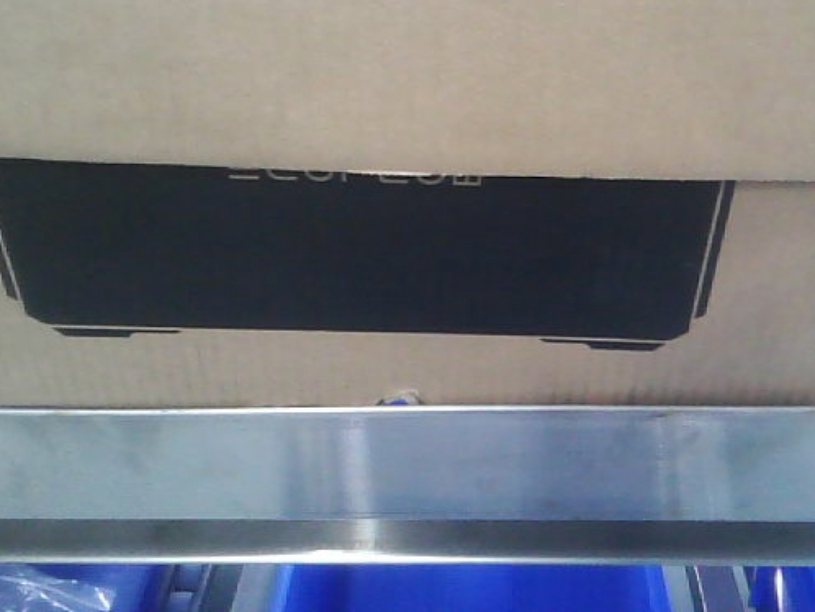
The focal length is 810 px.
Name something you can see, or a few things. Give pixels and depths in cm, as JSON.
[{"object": "large brown cardboard box", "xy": [319, 115], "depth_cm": 24.0}, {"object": "metal shelf front rail", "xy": [280, 478], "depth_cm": 33.7}]
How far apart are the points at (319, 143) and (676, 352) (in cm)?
15.6
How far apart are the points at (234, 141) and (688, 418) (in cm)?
19.9
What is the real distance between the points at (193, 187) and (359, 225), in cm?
5.6
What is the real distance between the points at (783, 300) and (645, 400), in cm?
6.6
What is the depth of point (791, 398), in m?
0.320
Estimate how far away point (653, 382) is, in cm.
31.4
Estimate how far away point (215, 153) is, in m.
0.246
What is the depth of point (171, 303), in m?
0.294
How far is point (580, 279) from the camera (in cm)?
29.0
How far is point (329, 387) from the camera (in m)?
0.314
